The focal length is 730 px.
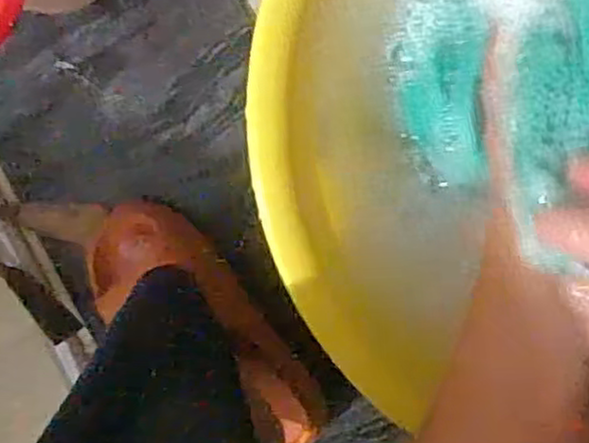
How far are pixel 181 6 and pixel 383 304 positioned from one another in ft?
1.248

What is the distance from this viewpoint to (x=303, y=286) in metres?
0.321

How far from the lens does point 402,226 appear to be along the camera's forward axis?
367 mm

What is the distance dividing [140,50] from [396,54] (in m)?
0.341

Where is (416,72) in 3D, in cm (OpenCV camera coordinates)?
(5.9, -7.2, 35.2)

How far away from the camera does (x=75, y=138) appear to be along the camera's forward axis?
2.107 feet

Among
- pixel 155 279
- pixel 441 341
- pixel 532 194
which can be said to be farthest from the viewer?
pixel 155 279

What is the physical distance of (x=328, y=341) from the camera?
0.326 metres

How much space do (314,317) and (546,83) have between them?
0.138 metres

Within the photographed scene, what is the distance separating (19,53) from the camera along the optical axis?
0.602 meters

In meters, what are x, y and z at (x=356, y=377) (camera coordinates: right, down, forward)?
(0.028, 0.069, 0.328)

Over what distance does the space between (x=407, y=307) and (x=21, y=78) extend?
41.6 centimetres

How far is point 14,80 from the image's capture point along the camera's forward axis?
2.010 feet

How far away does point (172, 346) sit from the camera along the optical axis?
48.2 cm

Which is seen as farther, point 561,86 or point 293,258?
point 293,258

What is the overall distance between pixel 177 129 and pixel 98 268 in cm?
14.3

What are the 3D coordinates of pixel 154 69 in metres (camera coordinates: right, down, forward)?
(-0.123, -0.134, 0.642)

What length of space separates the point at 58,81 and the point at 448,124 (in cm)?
39.4

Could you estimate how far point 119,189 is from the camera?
0.662 metres

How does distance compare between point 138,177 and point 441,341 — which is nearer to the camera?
point 441,341

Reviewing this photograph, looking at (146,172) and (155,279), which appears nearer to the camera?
(155,279)

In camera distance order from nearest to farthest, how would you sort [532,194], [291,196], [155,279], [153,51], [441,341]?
[532,194]
[291,196]
[441,341]
[155,279]
[153,51]

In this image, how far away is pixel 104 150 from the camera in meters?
0.652
